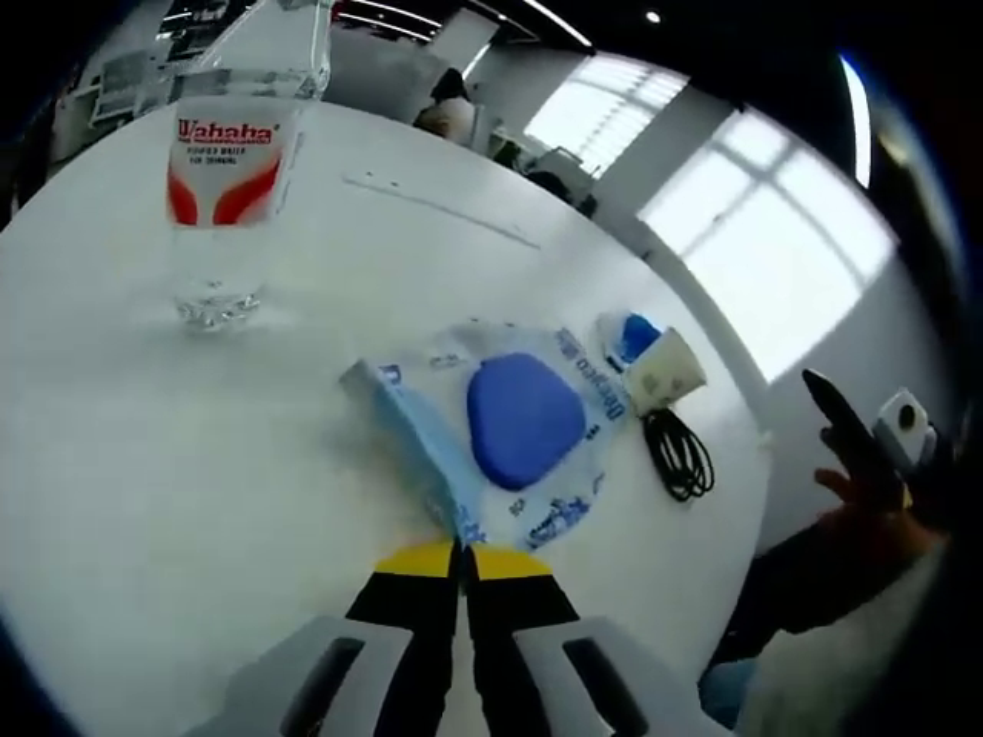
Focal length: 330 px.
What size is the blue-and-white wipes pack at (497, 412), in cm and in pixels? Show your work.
Actual size ≈ 13.2 cm
Edge pixels: (448, 329), (567, 529)
Apparent size = √((567 − 448)² + (529 − 329)²) = 233 px
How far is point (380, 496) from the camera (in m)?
0.134
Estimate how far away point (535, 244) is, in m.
0.391
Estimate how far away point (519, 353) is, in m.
0.212
